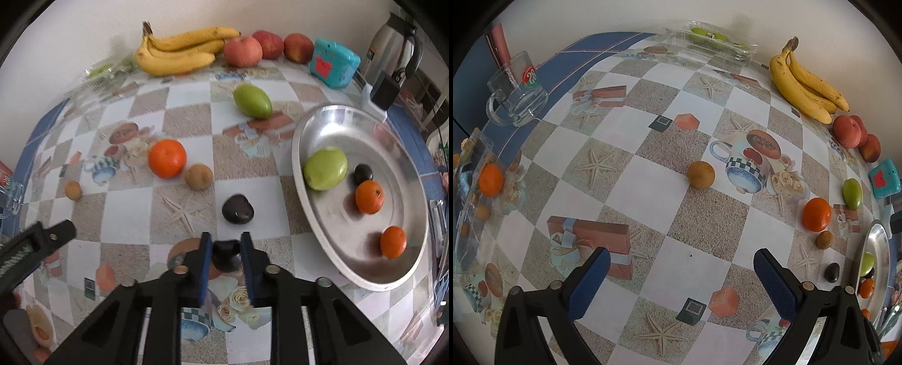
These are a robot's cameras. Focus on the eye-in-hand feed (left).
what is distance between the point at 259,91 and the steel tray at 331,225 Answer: 17.3 cm
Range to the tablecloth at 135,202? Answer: 17.0 cm
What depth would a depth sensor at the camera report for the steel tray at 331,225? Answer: 14.8 cm
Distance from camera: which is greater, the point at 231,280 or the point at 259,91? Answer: The point at 259,91
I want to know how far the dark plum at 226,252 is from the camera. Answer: 12.6 cm
